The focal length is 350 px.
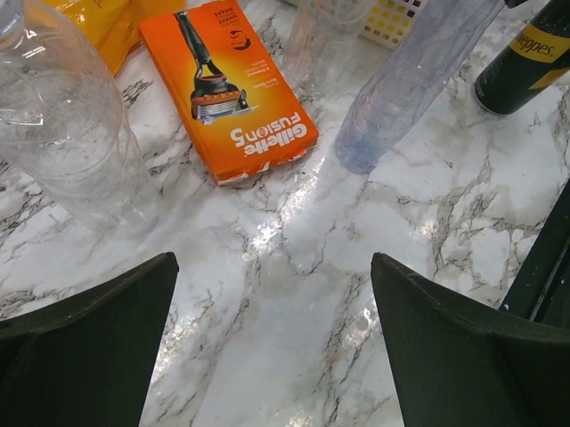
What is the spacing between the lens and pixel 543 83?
32.4 centimetres

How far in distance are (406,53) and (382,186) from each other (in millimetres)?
136

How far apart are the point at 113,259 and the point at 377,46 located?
0.344m

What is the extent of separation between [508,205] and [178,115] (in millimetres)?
330

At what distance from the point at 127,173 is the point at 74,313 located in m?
0.142

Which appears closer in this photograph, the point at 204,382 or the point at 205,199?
the point at 204,382

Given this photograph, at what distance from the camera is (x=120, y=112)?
18.0 centimetres

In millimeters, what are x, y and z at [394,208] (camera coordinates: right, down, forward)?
(98, -8, 322)

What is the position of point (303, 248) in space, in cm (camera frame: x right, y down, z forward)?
(1.3, 2.6, 29.7)

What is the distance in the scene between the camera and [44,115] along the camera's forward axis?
134mm

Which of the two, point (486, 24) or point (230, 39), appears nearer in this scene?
point (486, 24)

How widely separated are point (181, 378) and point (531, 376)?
0.246 m

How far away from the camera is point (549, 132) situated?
1.255 ft

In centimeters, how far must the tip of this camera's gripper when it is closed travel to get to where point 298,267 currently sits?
14.4

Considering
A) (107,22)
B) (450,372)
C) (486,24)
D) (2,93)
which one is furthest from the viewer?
(107,22)

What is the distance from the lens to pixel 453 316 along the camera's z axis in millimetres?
81

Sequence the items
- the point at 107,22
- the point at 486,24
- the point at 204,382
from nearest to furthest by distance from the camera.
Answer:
the point at 486,24, the point at 204,382, the point at 107,22

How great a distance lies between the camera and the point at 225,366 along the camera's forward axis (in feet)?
0.845

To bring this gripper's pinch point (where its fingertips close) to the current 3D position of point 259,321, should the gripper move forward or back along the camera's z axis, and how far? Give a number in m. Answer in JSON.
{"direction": "forward", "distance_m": 0.122}

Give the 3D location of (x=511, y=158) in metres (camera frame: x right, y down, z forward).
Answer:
(0.235, -0.062, 0.363)

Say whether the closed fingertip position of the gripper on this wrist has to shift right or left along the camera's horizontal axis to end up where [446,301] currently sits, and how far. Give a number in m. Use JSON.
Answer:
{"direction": "right", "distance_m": 0.049}

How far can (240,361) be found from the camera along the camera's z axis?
26.0 centimetres

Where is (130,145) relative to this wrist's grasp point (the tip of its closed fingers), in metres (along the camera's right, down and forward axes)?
(-0.085, -0.061, 0.052)

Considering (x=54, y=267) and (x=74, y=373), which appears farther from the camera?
(x=54, y=267)

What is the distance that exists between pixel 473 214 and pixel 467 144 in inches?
3.10

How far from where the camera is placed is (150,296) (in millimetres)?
122

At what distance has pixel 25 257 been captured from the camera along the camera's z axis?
0.262 meters
